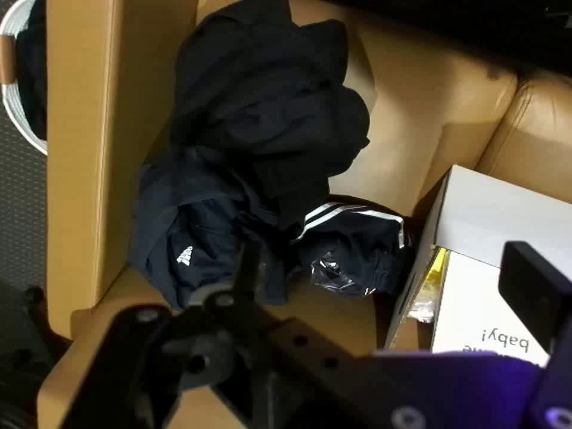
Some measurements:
From this vantage point, how far off is the armrest at x=78, y=149?
The depth is 67.3 centimeters.

